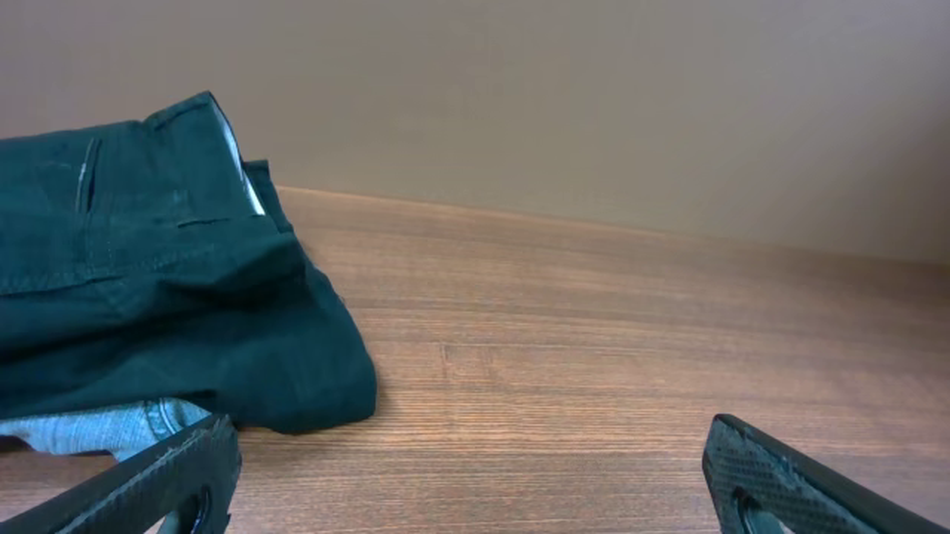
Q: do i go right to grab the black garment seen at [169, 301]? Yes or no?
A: no
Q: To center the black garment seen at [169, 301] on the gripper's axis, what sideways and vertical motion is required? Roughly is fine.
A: Move the gripper 16 cm to the left and 5 cm down.
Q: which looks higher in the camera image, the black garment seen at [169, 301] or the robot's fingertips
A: In the camera image, the black garment seen at [169, 301] appears higher than the robot's fingertips.
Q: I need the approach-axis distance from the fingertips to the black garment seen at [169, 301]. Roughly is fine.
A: That'd be 14 cm.
